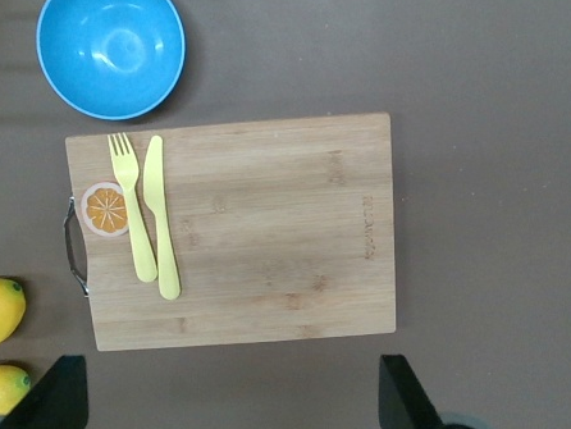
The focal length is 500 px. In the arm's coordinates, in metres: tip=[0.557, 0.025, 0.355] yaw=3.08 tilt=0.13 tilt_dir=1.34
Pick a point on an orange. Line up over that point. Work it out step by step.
Orange: at (103, 208)
Where the gripper would land: (262, 167)
Error right in the picture ≈ -0.165 m
Error up in the picture ≈ -0.038 m
Picture right, in the arm's axes = (cos(yaw), sin(yaw)) = (cos(3.08), sin(3.08)) = (-0.998, 0.062)
Picture up, in the arm's axes = (-sin(yaw), cos(yaw)) = (-0.062, -0.998)
Move = error right × picture right + error up × picture up = -0.165 × (-0.998, 0.062) + (-0.038) × (-0.062, -0.998) = (0.167, 0.028) m
New position = tip + move = (0.557, 0.025) + (0.167, 0.028) = (0.724, 0.053) m
Length of the move = √(0.167² + 0.028²) = 0.169 m
Lined up before moving (within 0.02 m)? 0.169 ≥ 0.02, so no
